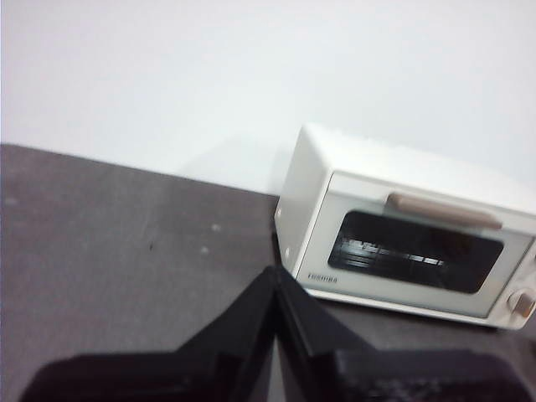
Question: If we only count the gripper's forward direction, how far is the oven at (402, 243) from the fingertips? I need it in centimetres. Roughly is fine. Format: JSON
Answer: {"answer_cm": 33}

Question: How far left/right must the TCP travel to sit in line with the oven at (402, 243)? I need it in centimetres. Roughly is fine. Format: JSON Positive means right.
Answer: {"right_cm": 16}

